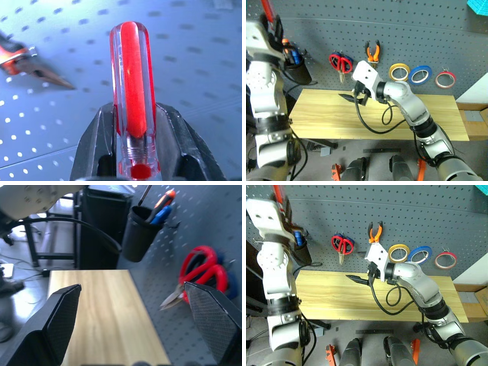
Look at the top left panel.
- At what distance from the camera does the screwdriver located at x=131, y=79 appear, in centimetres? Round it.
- approx. 9 cm
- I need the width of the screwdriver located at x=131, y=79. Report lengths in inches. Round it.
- approx. 1 in
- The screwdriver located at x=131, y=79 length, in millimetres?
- approx. 90 mm
